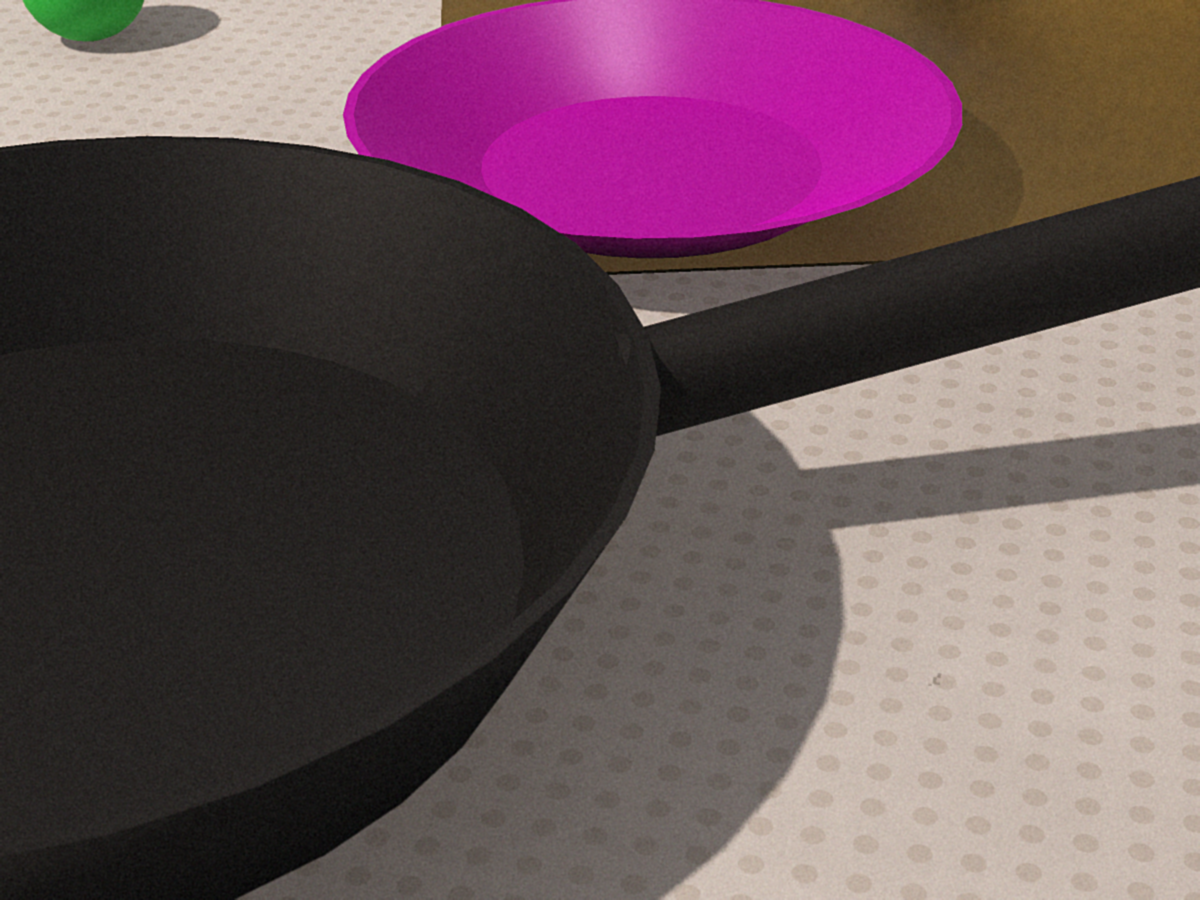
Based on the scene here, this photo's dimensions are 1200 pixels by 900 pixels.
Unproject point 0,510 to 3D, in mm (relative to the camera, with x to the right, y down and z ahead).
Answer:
(-125, 13, 381)

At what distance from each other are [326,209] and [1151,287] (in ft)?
0.619

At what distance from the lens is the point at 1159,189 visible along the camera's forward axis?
0.363 metres

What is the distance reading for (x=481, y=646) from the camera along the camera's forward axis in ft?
1.121

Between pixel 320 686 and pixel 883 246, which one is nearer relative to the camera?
pixel 320 686

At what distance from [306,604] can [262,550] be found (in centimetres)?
2.1

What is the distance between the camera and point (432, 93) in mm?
535

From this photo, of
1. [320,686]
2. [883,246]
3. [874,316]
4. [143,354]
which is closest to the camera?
[320,686]

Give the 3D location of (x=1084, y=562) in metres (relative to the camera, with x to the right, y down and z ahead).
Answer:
(0.098, 0.023, 0.368)

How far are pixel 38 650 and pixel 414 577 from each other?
0.072 metres

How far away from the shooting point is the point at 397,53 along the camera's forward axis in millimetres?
538

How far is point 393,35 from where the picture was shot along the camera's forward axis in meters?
0.618

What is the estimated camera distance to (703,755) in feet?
1.057

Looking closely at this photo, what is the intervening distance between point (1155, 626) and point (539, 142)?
0.252m

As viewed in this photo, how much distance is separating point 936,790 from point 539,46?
1.047 feet

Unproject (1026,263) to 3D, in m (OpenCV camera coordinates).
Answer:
(0.083, -0.036, 0.356)

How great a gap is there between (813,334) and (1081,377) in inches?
4.05

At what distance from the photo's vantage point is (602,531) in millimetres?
302

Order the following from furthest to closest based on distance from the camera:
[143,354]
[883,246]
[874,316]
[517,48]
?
[517,48] > [883,246] > [143,354] > [874,316]

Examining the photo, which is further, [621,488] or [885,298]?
[885,298]

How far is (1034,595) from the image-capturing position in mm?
359

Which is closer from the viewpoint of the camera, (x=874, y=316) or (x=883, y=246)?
(x=874, y=316)

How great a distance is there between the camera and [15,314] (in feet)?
1.427
